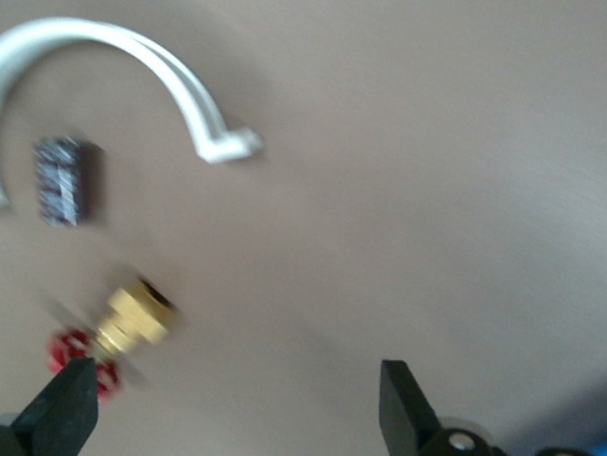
Which of the brass valve or the capacitor has the larger y coordinate if y increases downward in the image?
the brass valve
If the brass valve were pushed directly away from the centre of the photo, which way would it move in the image, right or left?
left
